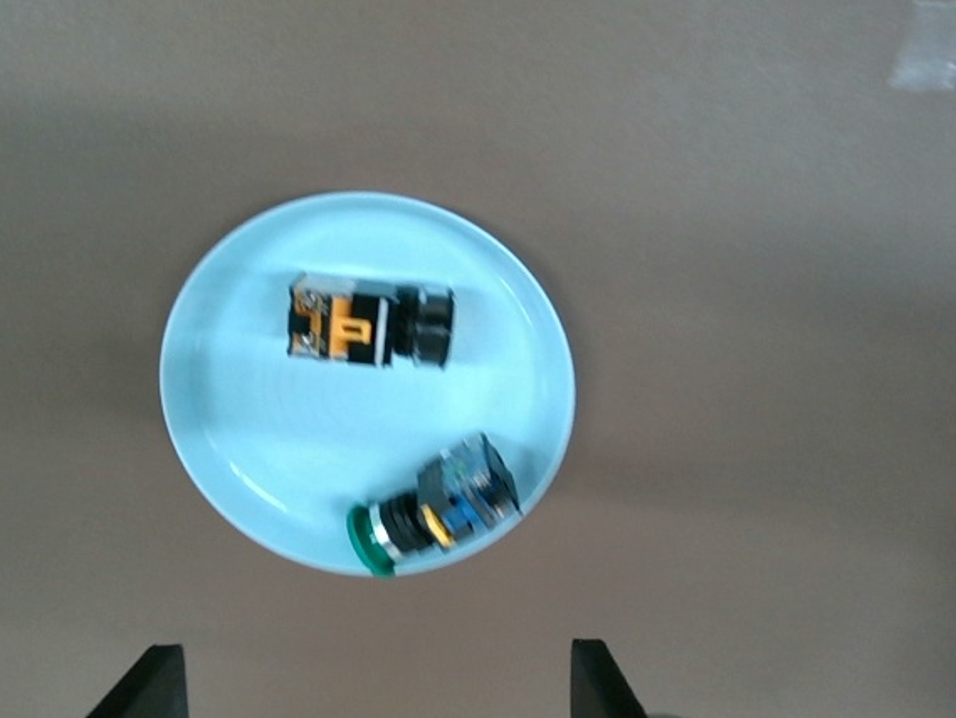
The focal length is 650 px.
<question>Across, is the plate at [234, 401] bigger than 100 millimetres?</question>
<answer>Yes</answer>
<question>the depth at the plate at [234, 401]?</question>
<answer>About 12.1 inches.</answer>
